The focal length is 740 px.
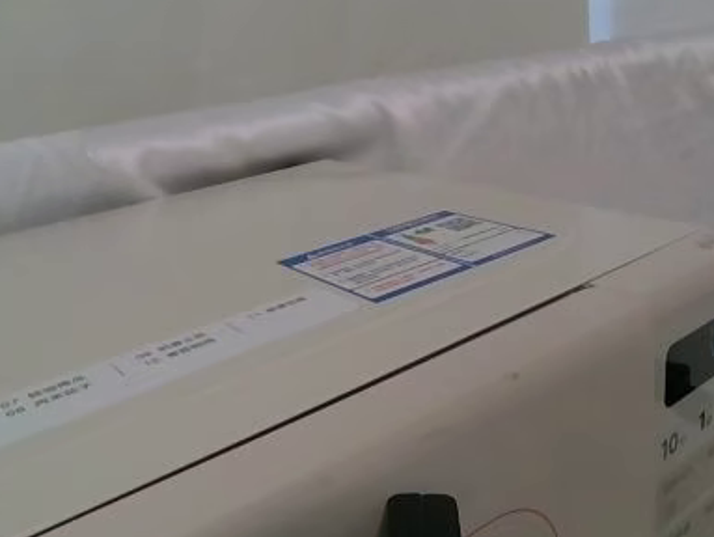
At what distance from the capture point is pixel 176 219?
376 millimetres

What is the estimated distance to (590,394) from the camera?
0.711 feet

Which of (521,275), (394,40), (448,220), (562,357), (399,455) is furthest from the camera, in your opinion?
(394,40)

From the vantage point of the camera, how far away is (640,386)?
23.4 cm

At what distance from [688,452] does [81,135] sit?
0.338 meters

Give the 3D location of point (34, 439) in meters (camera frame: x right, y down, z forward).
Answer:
(-0.078, 0.041, 0.182)

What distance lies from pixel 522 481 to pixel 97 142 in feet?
1.000

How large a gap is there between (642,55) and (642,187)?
128mm

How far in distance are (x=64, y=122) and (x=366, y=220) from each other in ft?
0.832

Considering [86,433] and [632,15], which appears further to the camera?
[632,15]

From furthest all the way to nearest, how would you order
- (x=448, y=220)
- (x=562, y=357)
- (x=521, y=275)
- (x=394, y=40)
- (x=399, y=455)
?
(x=394, y=40) > (x=448, y=220) > (x=521, y=275) > (x=562, y=357) > (x=399, y=455)

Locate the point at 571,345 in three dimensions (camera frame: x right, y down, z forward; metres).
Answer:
(0.061, 0.022, 0.210)

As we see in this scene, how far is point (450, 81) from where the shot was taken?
0.561m

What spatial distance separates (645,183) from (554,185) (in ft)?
0.462

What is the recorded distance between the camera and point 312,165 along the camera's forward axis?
1.578 ft

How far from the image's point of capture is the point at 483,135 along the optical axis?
1.909 ft

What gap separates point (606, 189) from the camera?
694mm

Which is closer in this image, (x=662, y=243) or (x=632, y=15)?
(x=662, y=243)

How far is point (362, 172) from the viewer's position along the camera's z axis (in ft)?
1.459

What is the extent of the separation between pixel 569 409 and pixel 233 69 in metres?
0.419

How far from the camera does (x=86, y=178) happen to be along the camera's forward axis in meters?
0.399

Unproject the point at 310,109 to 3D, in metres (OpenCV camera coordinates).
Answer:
(-0.030, -0.104, 0.481)

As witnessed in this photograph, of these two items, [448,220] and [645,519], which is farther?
[448,220]
